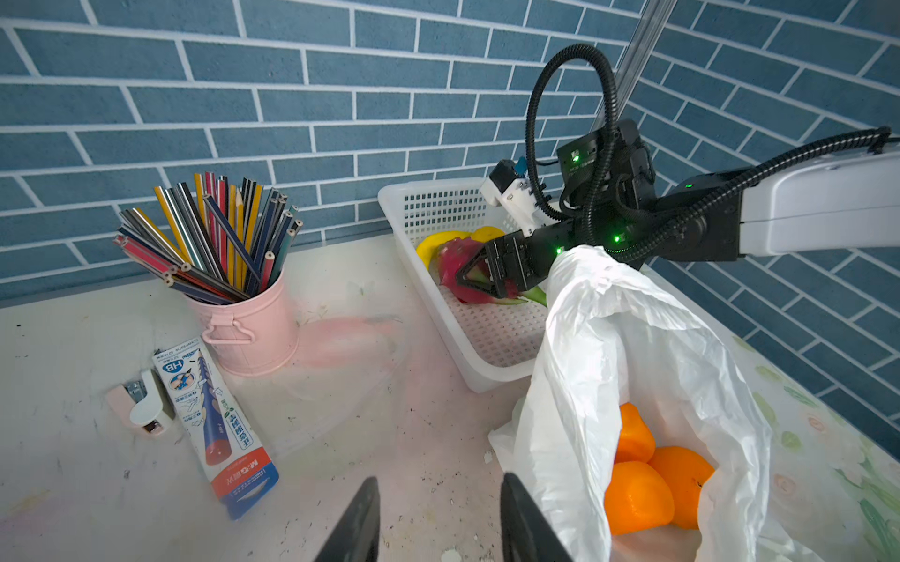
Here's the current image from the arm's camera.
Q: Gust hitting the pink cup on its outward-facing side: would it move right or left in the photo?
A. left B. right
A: B. right
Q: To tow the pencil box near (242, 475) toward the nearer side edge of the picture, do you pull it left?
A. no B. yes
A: B. yes
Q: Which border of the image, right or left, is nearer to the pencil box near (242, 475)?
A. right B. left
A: B. left
